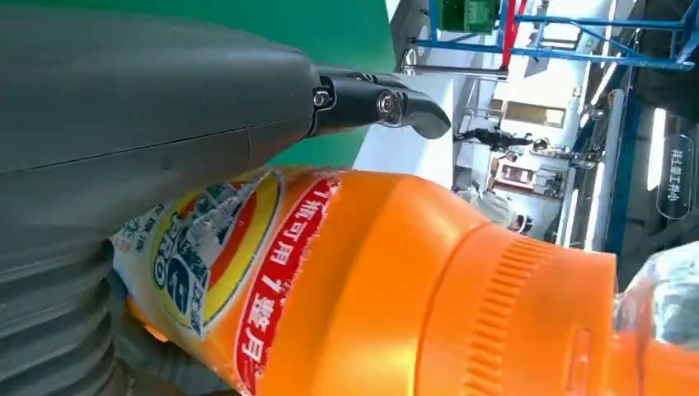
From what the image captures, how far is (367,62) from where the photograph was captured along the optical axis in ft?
2.353

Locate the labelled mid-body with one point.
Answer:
(248, 273)

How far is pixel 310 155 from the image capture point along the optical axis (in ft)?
1.890
